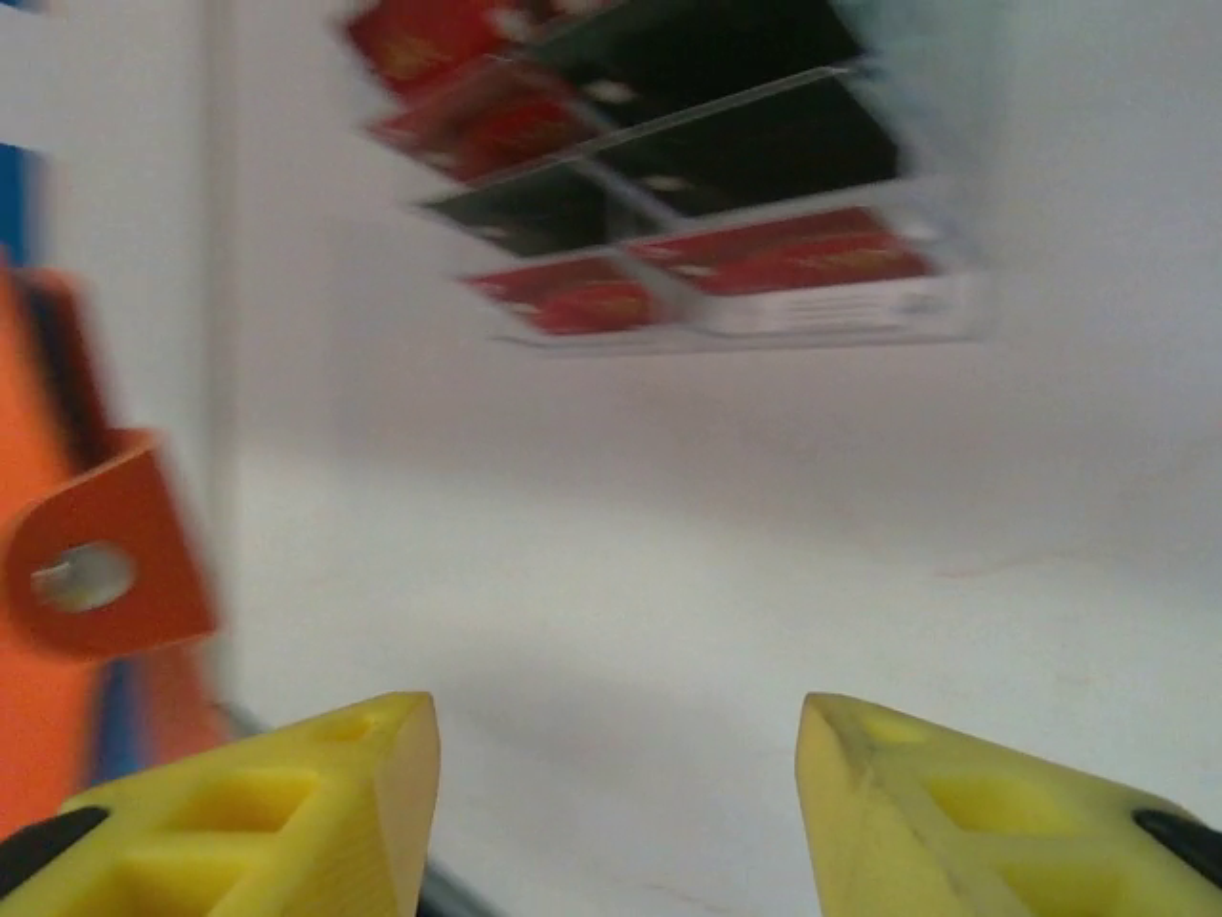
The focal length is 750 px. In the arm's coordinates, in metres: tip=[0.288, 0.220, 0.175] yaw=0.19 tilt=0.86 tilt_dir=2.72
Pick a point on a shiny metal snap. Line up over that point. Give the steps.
Shiny metal snap: at (84, 572)
Going straight down, the gripper lands at: (1012, 570)
Gap right in the image ≈ -0.071 m
Gap up in the image ≈ 0.016 m
Image right, in the arm's axes = (cos(yaw), sin(yaw)) = (cos(0.19), sin(0.19)) = (0.982, 0.189)
Image up, in the arm's axes = (-sin(yaw), cos(yaw)) = (-0.189, 0.982)
Move = gap right × image right + gap up × image up = -0.071 × (0.982, 0.189) + 0.016 × (-0.189, 0.982) = (-0.073, 0.002) m
New position = tip + move = (0.288, 0.220) + (-0.073, 0.002) = (0.215, 0.222) m
Distance to move = √((-0.073)² + 0.002²) = 0.073 m
Lined up before the move (within 0.02 m)? 0.073 ≥ 0.02, so no
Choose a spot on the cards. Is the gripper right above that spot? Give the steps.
Cards: at (766, 258)
Going straight down, the gripper lands at: (1012, 570)
Gap right in the image ≈ -0.063 m
Gap up in the image ≈ 0.094 m
Image right, in the arm's axes = (cos(yaw), sin(yaw)) = (cos(0.19), sin(0.19)) = (0.982, 0.189)
Image up, in the arm's axes = (-sin(yaw), cos(yaw)) = (-0.189, 0.982)
Move = gap right × image right + gap up × image up = -0.063 × (0.982, 0.189) + 0.094 × (-0.189, 0.982) = (-0.080, 0.080) m
New position = tip + move = (0.288, 0.220) + (-0.080, 0.080) = (0.208, 0.300) m
Distance to move = √((-0.080)² + 0.080²) = 0.113 m
Lined up (within 0.02 m)? 0.113 ≥ 0.02, so no
